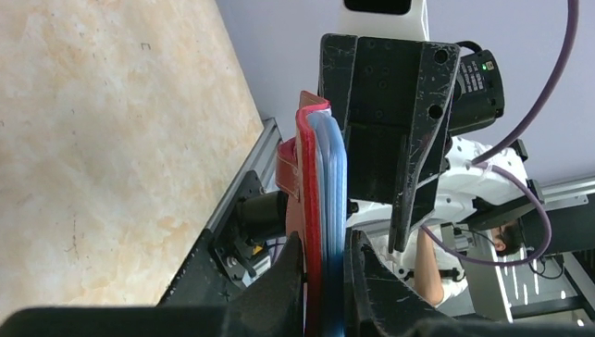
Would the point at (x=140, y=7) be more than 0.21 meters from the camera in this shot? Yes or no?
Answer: yes
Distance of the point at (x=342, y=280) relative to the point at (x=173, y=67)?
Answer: 0.439 meters
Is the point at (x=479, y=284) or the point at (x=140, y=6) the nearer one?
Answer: the point at (x=140, y=6)
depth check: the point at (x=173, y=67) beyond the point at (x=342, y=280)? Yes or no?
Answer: yes
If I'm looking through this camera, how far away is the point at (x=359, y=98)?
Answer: 0.240 meters
